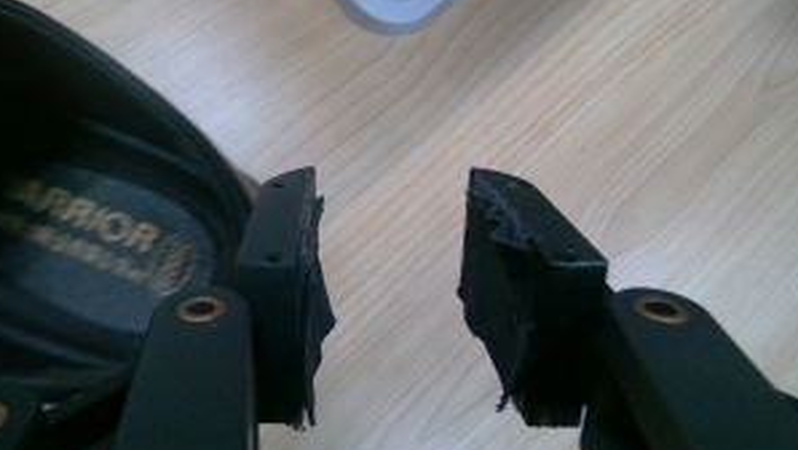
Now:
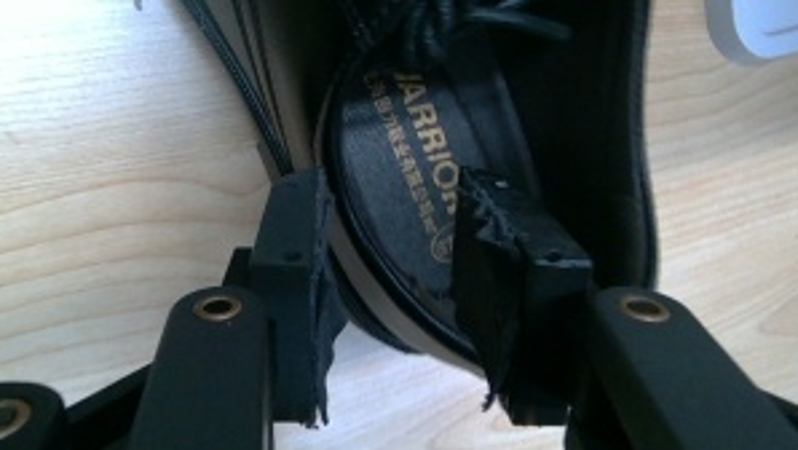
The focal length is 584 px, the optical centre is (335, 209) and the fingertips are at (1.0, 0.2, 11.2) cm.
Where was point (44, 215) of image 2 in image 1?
out of view
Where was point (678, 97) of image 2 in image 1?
[361, 98]
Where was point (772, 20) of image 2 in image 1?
out of view
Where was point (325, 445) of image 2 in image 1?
out of view
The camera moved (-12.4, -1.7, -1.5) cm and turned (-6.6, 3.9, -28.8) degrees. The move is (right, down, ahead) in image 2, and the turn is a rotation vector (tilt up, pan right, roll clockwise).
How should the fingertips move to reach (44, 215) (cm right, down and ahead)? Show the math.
Match in image 1: out of view, so can't triangulate
Depth ≈ 18.2 cm
Right of the camera = (x − centre x) × depth ÷ focal length = (44 − 335) × 18.2 ÷ 584 = -9.1 cm
Down from the camera = (y − centre y) × depth ÷ focal length = (215 − 209) × 18.2 ÷ 584 = 0.2 cm
Offset = (right, down, depth) − fingertips = (-9.1, 0.2, 18.2) − (1.0, 0.2, 11.2) = (-10.1, 0.0, 7.0) cm
Would the fingertips close on that exact spot? no
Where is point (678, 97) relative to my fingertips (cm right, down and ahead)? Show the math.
Match in image 1: (361, 98)
Lens distortion: small
Without the rotation = (361, 98) rotated by (6.6, -3.9, 28.8) degrees = (391, 47)
Shift in x = 391 − 678 = -287 px
Pixels from centre = 391 − 335 = 56 px
Depth = (focal length × move right − pixels from centre × move ahead) ÷ shift = (584 × (-12.4) − 56 × (-1.5)) ÷ (-287) = (-7241.6 − (-84)) ÷ (-287) = -7157.6 ÷ (-287) = 24.9 cm
Right of the camera ≈ 14.8 cm
Down from the camera ≈ -4.8 cm
Offset = (right, down, depth) − fingertips = (14.8, -4.8, 24.9) − (1.0, 0.2, 11.2) = (13.8, -5.0, 13.7) cm
Would the fingertips close on that exact spot? no
